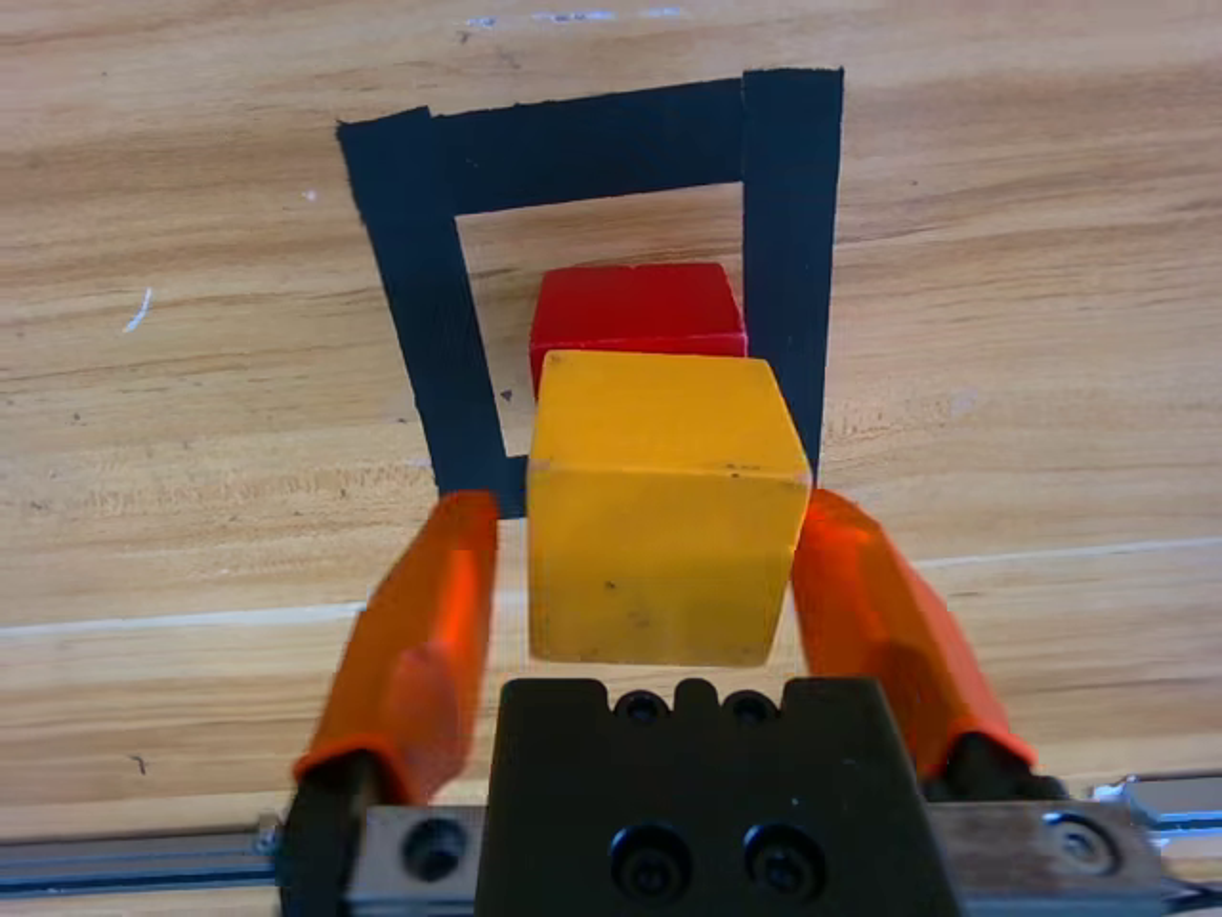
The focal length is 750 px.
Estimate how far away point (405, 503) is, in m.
0.20
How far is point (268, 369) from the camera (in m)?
0.18
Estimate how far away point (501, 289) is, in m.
0.17
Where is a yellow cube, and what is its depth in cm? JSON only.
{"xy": [659, 518], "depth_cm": 10.8}
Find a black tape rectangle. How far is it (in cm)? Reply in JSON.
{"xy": [594, 144], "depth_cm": 15.4}
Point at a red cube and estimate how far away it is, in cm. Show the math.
Position in the image: (634, 308)
Endpoints: (531, 330), (733, 300)
Size in the image = sqrt((733 - 531)^2 + (330 - 300)^2) = 204 px
Actual size: about 4.0 cm
Distance = focal length * actual size / size in the image = 750 * 4.0 / 204 = 14.7 cm
